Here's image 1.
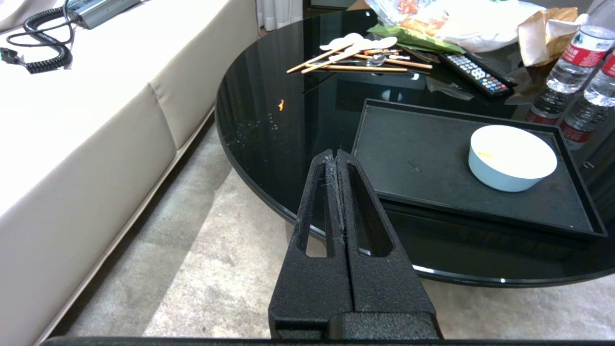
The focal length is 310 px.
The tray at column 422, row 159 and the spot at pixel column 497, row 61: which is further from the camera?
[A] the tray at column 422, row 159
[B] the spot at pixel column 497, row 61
B
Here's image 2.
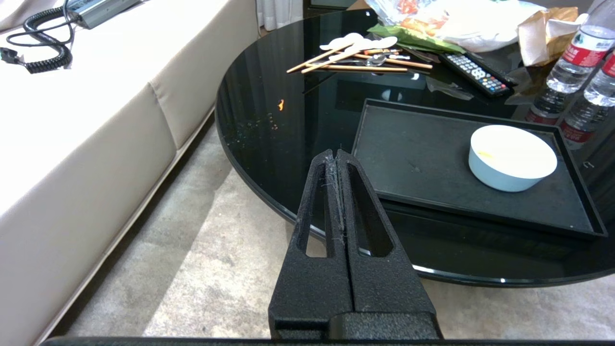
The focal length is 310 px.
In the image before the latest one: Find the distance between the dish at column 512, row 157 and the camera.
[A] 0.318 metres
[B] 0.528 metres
B
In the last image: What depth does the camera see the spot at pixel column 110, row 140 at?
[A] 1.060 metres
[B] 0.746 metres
B
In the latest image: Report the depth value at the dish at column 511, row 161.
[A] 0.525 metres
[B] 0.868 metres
A
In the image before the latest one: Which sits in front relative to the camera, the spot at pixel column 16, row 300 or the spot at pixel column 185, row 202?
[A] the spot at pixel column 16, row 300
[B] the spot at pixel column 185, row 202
A
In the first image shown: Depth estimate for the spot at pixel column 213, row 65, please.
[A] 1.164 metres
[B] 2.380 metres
A
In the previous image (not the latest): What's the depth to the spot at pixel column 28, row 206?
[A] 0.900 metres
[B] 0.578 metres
B
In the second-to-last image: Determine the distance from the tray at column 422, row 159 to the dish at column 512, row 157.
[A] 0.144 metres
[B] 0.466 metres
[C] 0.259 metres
A
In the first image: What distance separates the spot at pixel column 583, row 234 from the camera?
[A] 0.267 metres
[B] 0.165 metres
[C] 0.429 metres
C
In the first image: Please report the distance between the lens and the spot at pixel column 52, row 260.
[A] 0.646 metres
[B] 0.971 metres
A
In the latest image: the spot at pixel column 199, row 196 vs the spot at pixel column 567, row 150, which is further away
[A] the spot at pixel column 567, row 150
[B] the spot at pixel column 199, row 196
B
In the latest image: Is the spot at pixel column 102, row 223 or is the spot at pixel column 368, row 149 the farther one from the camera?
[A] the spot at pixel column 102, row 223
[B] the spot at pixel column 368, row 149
A
